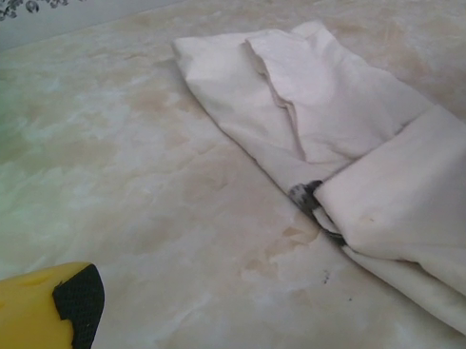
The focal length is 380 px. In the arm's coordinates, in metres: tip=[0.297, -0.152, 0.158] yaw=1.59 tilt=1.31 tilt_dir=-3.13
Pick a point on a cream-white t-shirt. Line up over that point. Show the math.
Cream-white t-shirt: at (385, 164)
Where the gripper would land: below the image
Error right in the image ~ 0.078 m
Error up in the image ~ 0.163 m
Image right, in the arm's axes = (cos(yaw), sin(yaw)) = (cos(1.59), sin(1.59)) = (-0.019, 1.000)
Image up, in the arm's axes = (-sin(yaw), cos(yaw)) = (-1.000, -0.019)
Move = error right * image right + error up * image up = 0.078 * (-0.019, 1.000) + 0.163 * (-1.000, -0.019) = (-0.164, 0.075) m
Target = tip + move = (0.297, -0.152) + (-0.164, 0.075) = (0.133, -0.077) m
Length of the move = sqrt((-0.164)**2 + 0.075**2) = 0.180 m
Already lined up (within 0.02 m)? 0.180 >= 0.02, so no
